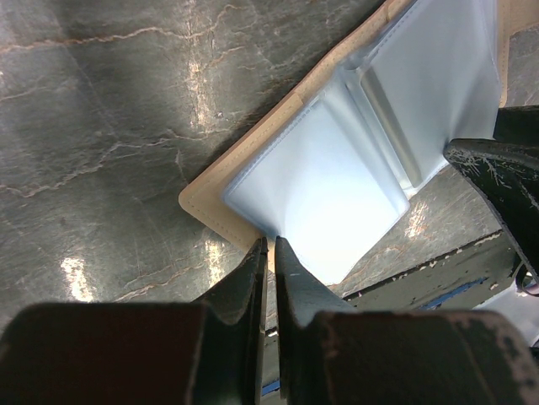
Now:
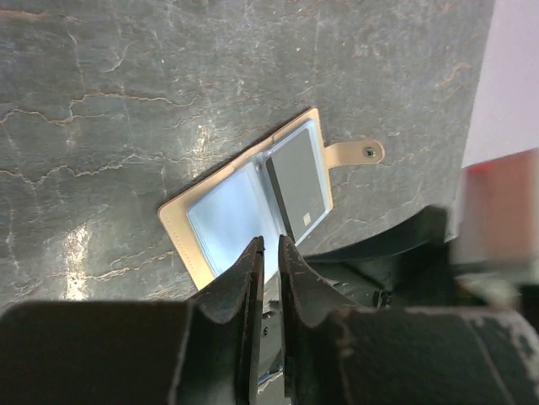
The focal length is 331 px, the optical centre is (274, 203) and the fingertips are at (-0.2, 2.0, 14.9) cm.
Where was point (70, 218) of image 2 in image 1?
[42, 249]
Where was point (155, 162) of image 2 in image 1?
[161, 147]
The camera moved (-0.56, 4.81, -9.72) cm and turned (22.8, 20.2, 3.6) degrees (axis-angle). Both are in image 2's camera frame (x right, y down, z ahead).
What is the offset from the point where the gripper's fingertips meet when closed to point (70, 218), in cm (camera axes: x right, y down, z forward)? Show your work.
Match in image 1: (42, 249)
Lens distortion: small
With the camera's turn undone = (42, 249) rotated by (-22.8, -20.2, -3.6) degrees = (-288, 502)
Disparity in x = -288 - 70 = -358 px
Pixels from centre = -288 - 274 = -562 px
Depth = (focal length * move right - pixels from centre * move ahead) / disparity = (331 * (-0.56) - (-562) * (-9.72)) / (-358) = (-185.36 - 5462.64) / (-358) = -5648 / (-358) = 15.8 cm
Right of the camera ≈ -9.9 cm
Down from the camera ≈ 0.7 cm
From the fingertips = (right, down, depth) - fingertips = (-9.9, 0.7, 15.8) - (-0.2, 2.0, 14.9) = (-9.7, -1.3, 0.9) cm
If I closed now, would that point be between the fingertips? no
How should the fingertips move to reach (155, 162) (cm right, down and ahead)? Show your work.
Match in image 1: (161, 147)
Lens distortion: small
With the camera's turn undone = (161, 147) rotated by (-22.8, -20.2, -3.6) degrees = (1, 298)
Disparity in x = 1 - 155 = -154 px
Pixels from centre = 1 - 274 = -273 px
Depth = (focal length * move right - pixels from centre * move ahead) / disparity = (331 * (-0.56) - (-273) * (-9.72)) / (-154) = (-185.36 - 2653.56) / (-154) = -2838.92 / (-154) = 18.4 cm
Right of the camera = (x - centre x) * depth / focal length = (155 - 274) * 18.4 / 331 = -6.6 cm
Down from the camera = (y - centre y) * depth / focal length = (162 - 203) * 18.4 / 331 = -2.3 cm
From the fingertips = (right, down, depth) - fingertips = (-6.6, -2.3, 18.4) - (-0.2, 2.0, 14.9) = (-6.4, -4.3, 3.5) cm
If I closed now, would that point be between the fingertips? no
